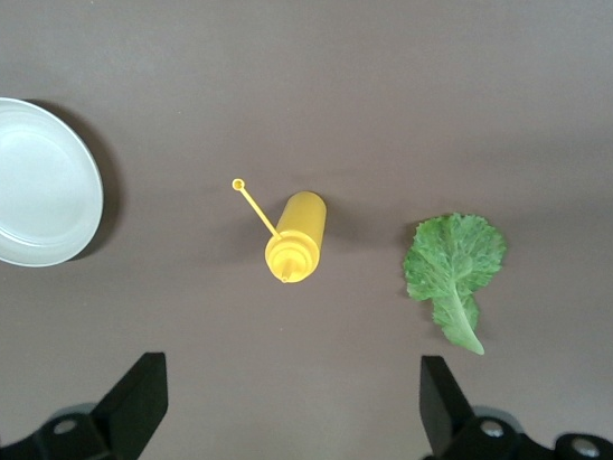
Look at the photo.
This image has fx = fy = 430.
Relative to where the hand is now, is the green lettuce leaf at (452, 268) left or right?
right
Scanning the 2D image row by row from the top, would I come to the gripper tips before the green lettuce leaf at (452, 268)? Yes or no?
no
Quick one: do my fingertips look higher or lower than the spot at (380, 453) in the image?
higher
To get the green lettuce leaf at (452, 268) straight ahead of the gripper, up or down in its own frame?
down
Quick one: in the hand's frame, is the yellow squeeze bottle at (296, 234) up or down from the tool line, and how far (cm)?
1.3 centimetres up
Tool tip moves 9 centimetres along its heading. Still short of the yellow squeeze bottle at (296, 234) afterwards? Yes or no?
yes
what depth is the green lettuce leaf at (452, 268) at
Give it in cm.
49.6 centimetres
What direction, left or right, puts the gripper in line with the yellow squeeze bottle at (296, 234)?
left
